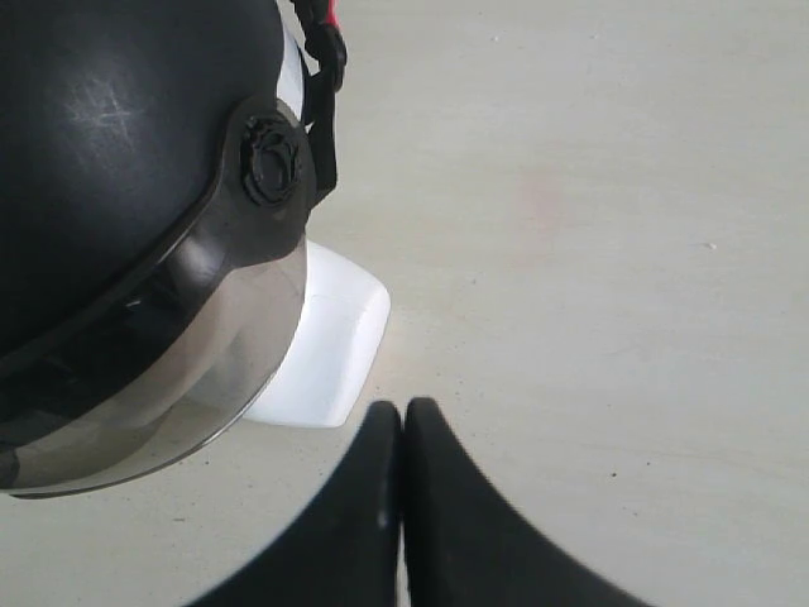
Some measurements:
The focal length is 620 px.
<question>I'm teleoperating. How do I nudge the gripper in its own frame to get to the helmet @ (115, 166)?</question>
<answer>Left by 8.3 centimeters, up by 3.8 centimeters, forward by 8.5 centimeters.</answer>
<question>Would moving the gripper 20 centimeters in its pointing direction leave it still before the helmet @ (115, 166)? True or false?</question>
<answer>False.</answer>
